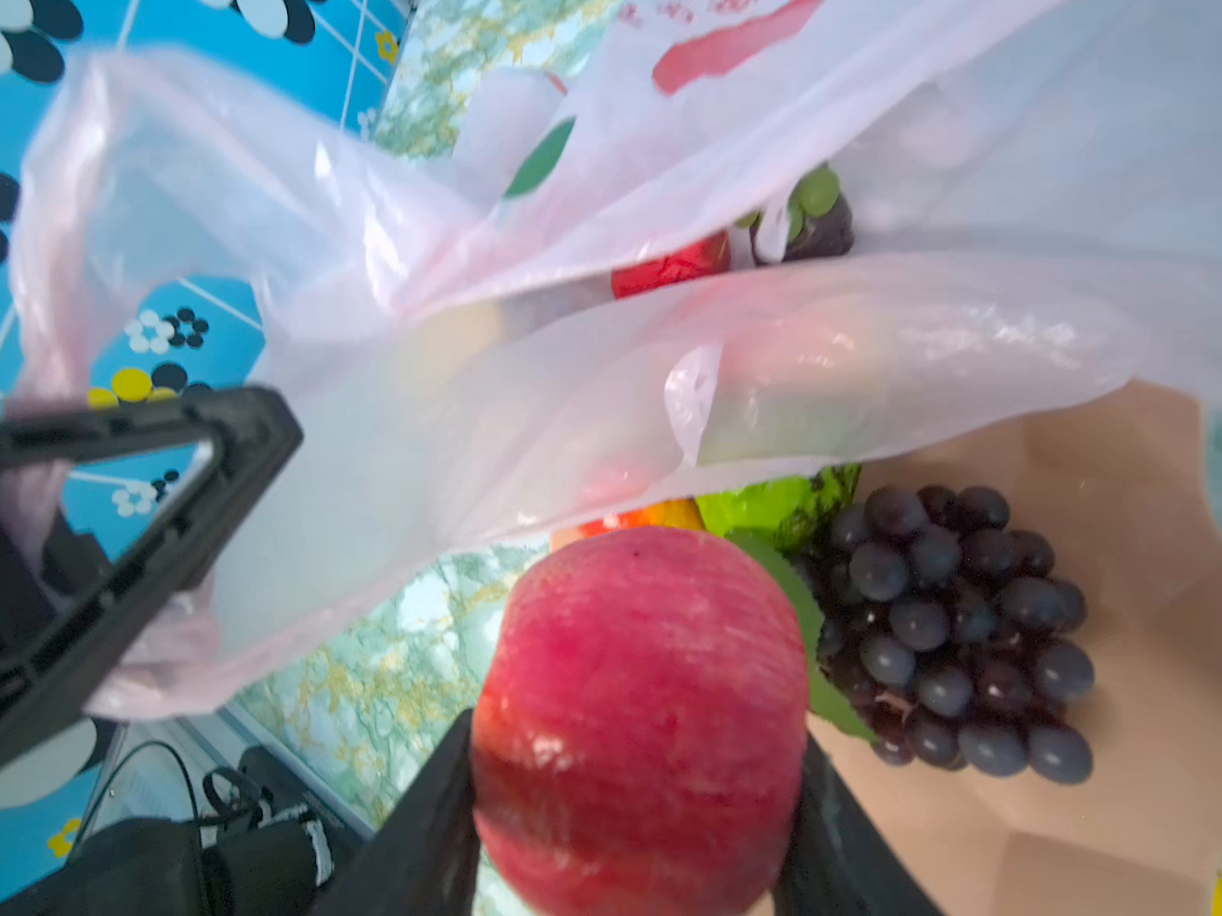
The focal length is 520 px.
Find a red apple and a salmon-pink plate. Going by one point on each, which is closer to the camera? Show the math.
Red apple: pixel (643, 710), depth ≈ 7.0 cm
Salmon-pink plate: pixel (1163, 627), depth ≈ 17.0 cm
Comparison: 7.0 < 17.0
Closer to the camera: red apple
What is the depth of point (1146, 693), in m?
0.170
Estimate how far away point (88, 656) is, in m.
0.107
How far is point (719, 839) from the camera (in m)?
0.067
